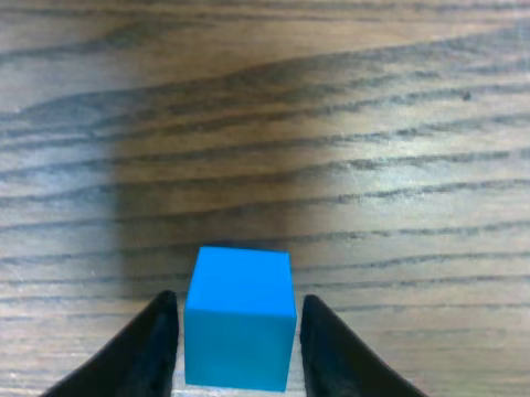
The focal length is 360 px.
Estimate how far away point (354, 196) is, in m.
0.10
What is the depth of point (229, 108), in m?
0.09
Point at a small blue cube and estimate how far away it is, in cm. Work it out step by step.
Position in the image: (240, 309)
Endpoints: (184, 314), (294, 322)
Size in pixels = √((294 − 184)² + (322 − 314)²) = 110 px
Physical size ≈ 2.5 cm
Distance = focal length × physical size / size in pixels = 360 × 2.5 / 110 = 8.2 cm
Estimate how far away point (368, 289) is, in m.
0.11
